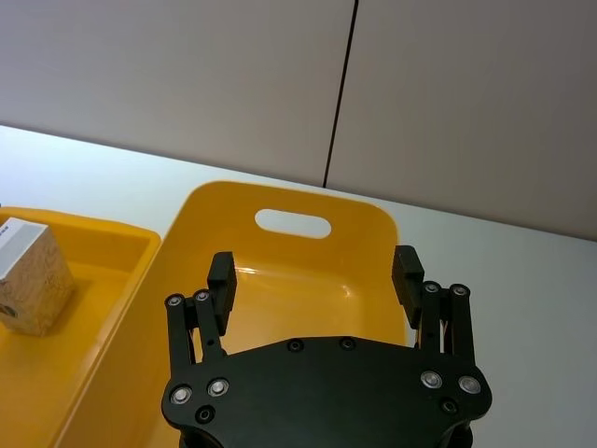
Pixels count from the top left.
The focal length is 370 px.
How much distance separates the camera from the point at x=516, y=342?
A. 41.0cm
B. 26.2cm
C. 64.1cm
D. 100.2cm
A. 41.0cm
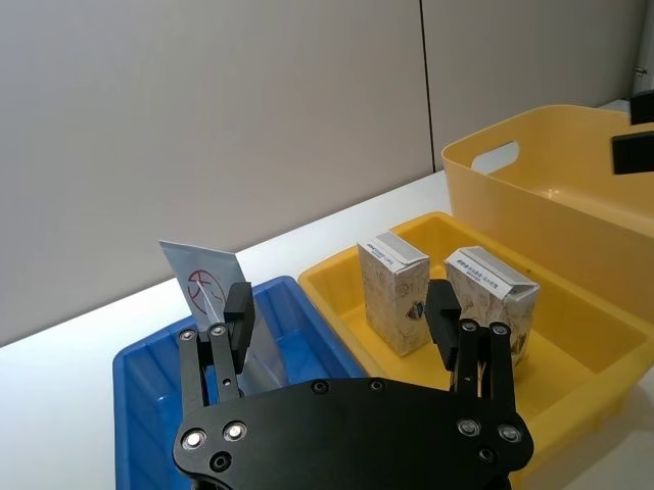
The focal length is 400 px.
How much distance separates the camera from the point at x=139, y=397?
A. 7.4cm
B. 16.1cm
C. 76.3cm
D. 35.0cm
D. 35.0cm
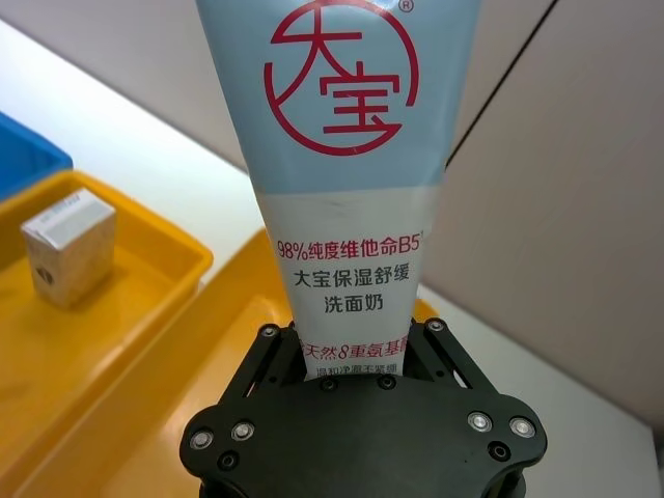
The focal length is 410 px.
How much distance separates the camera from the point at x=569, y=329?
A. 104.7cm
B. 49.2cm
B. 49.2cm
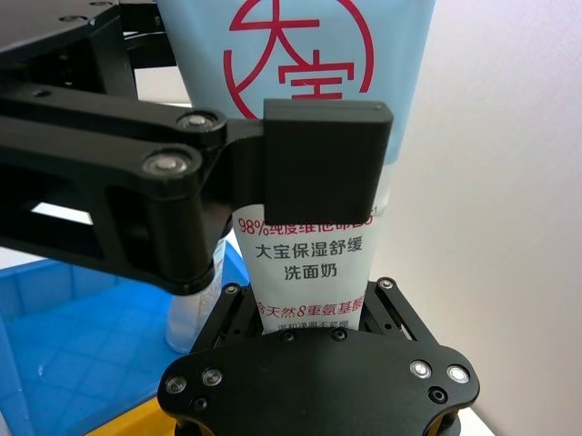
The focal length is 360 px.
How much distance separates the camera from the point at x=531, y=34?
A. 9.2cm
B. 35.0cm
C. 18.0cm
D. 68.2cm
B. 35.0cm
